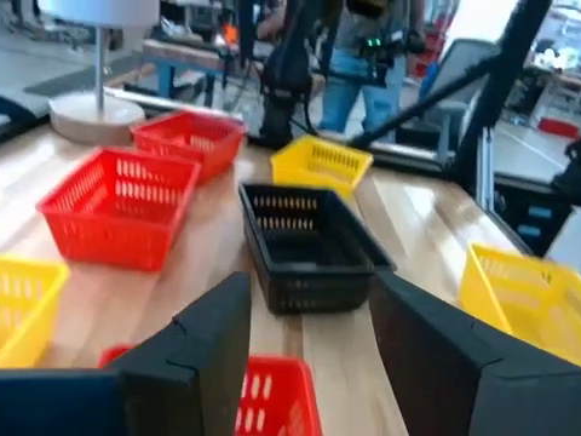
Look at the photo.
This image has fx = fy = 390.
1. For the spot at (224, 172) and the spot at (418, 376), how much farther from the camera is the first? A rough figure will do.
53 cm
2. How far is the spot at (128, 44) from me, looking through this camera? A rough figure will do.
444 cm
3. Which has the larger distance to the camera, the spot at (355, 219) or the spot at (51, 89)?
The spot at (51, 89)
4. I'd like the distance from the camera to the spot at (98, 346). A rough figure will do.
28 cm
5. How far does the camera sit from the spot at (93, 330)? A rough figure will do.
29 cm
